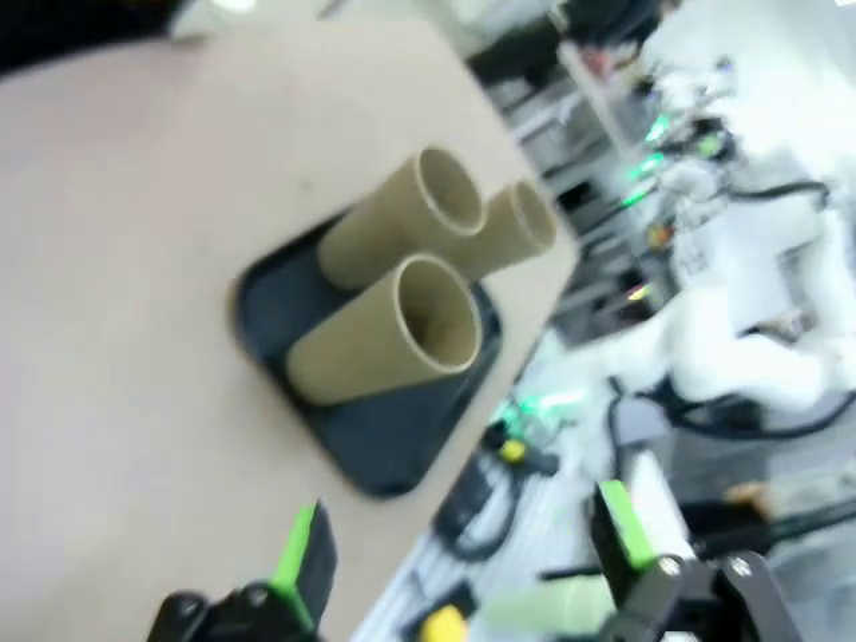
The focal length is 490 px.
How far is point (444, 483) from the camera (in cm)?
51.6
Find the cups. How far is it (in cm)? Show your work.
Position in the image: (388, 335)
Endpoints: (354, 299), (418, 383)
Apparent span = √((418 - 354)² + (383 - 299)²) = 106 px
Real span ≈ 7.6 cm
Distance from the camera = focal length · real span / apparent span = 490 · 7.6 / 106 = 35.1 cm
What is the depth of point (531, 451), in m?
0.833
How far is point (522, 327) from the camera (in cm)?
72.9
